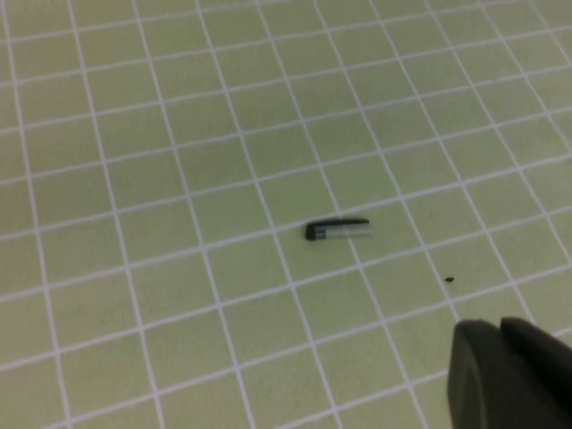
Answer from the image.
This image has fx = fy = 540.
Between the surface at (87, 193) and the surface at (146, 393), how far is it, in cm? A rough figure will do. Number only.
14
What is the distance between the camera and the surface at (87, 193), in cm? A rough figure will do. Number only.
37
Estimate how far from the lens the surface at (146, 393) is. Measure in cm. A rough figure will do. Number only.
32
